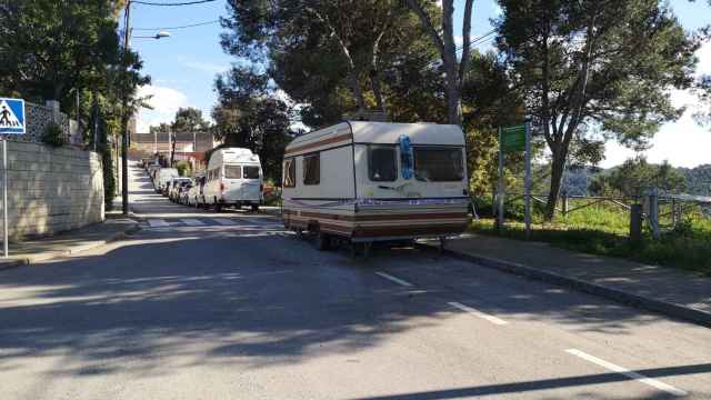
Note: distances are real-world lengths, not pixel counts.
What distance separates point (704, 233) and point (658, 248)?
290cm

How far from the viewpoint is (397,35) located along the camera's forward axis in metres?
23.8

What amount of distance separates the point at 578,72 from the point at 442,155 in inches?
508

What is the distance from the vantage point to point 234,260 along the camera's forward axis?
40.4 ft

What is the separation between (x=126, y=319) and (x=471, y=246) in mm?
8389

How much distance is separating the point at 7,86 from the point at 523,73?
17.7 meters

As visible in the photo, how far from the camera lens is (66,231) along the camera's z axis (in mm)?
18094

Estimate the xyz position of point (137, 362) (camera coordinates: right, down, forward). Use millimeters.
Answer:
(-1976, 1473, 5457)

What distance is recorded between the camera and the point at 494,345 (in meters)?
6.11

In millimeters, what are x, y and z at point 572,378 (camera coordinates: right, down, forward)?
(1833, 1505, 5090)

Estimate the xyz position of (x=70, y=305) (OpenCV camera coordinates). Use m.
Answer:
(-3.78, 1.39, 8.01)

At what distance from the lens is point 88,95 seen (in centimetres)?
2411

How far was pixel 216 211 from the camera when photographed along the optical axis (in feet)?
107

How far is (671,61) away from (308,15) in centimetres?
1309

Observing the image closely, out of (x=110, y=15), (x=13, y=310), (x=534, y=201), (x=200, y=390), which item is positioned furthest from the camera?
(x=534, y=201)

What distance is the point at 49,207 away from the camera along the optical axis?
16828mm

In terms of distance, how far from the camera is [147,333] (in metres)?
6.46

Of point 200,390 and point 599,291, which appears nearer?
point 200,390

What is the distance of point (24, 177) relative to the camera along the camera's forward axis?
15.5 metres

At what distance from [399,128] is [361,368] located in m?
7.38

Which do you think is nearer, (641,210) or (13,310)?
(13,310)

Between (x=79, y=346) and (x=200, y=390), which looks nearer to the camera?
(x=200, y=390)

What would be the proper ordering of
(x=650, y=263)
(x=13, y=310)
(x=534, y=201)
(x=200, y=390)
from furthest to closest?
(x=534, y=201) > (x=650, y=263) > (x=13, y=310) > (x=200, y=390)
